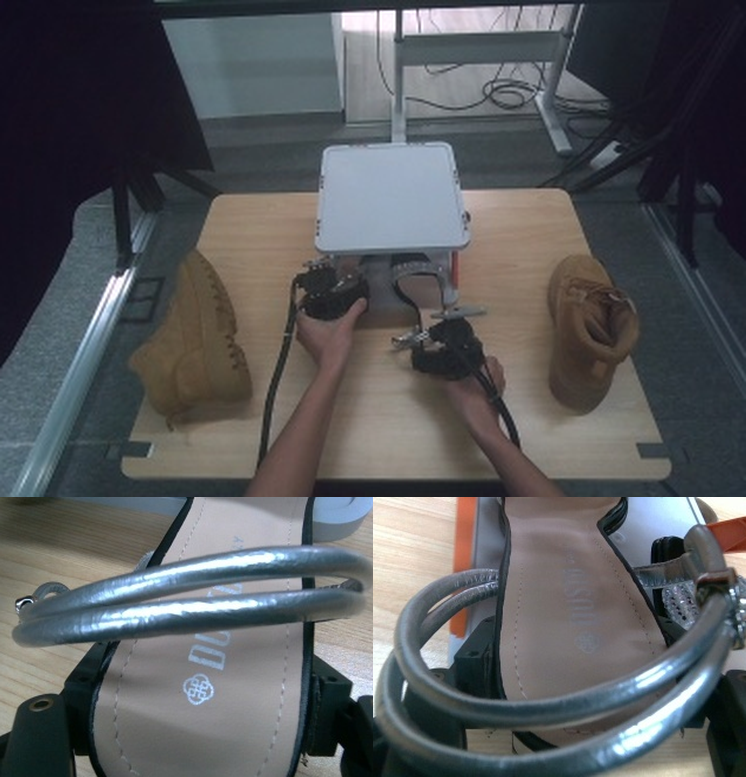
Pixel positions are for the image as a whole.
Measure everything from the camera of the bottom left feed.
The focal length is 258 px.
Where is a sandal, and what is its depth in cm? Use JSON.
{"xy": [206, 693], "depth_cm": 5.9}
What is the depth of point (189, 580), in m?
0.04
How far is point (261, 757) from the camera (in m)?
0.05
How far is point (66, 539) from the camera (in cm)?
15.7
